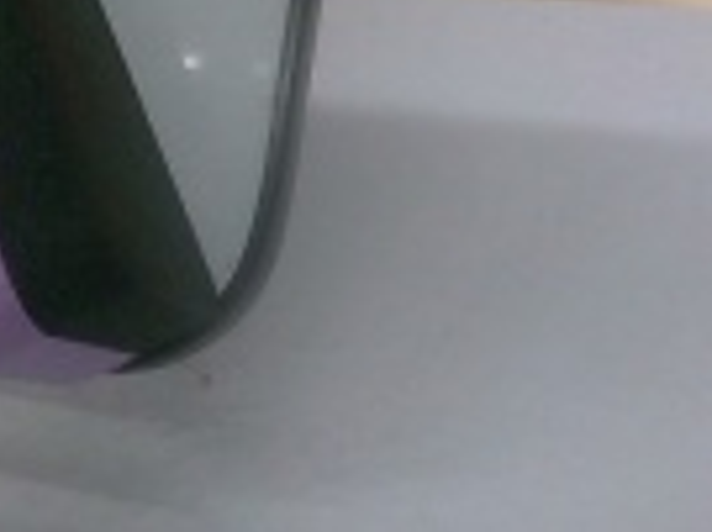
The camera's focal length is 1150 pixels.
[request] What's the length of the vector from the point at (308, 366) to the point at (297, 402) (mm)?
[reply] 13
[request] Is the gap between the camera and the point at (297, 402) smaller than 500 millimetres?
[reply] yes
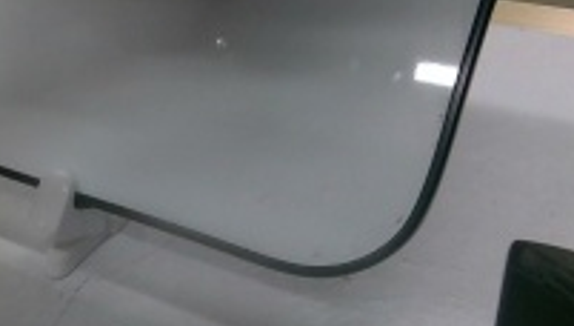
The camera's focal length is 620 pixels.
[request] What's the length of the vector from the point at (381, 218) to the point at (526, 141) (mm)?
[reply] 140
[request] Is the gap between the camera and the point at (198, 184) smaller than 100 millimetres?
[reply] no
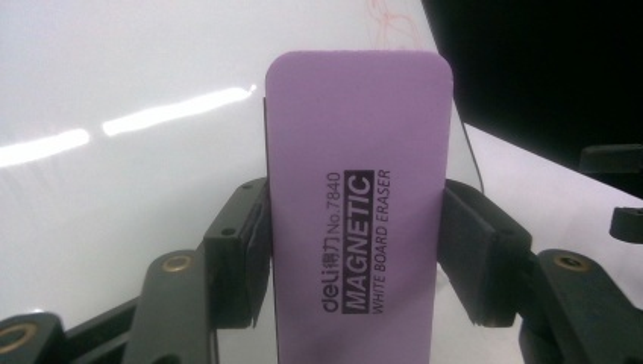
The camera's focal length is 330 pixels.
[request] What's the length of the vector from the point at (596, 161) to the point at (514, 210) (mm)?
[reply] 101
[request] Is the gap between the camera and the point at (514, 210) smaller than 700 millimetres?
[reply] yes
